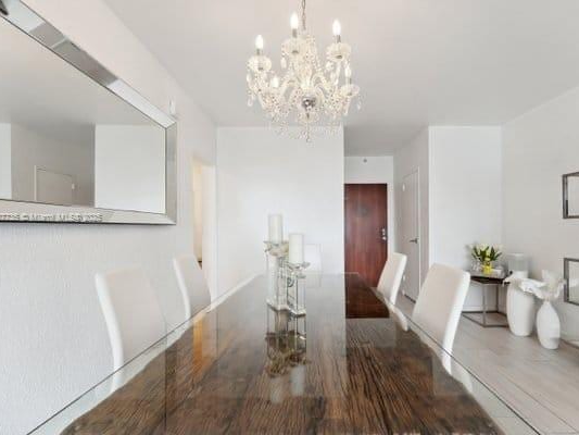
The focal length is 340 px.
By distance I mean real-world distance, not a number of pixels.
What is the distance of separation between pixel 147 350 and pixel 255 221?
10.9 ft

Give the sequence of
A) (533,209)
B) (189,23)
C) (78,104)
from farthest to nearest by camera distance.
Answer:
(533,209)
(189,23)
(78,104)

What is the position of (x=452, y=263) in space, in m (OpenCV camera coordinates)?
(2.08, 0.59, 4.32)

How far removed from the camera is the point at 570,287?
9.81ft

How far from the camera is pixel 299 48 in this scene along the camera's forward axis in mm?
1717

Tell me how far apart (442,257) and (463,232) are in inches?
16.5

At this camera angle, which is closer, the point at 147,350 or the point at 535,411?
the point at 147,350

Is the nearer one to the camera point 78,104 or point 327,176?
point 78,104

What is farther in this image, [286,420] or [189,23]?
[189,23]

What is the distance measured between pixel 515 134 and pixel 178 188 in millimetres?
3860

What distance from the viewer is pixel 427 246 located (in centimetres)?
445

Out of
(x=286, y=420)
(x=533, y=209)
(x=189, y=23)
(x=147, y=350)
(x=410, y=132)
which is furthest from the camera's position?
(x=410, y=132)

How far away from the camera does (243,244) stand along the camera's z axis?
4.40 m

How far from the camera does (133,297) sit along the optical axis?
4.43 ft

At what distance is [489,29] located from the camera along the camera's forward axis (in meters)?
2.12

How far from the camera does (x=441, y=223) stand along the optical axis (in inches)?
171

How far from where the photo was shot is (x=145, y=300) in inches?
56.6

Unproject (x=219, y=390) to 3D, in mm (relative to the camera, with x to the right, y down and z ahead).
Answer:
(-162, 407, 815)

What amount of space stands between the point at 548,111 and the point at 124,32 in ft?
12.7

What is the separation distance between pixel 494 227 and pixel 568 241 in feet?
3.80

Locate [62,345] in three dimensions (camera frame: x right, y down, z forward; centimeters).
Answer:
(-105, 59, 163)

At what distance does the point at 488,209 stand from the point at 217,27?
12.6 feet

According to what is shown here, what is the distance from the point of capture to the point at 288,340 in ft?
3.88
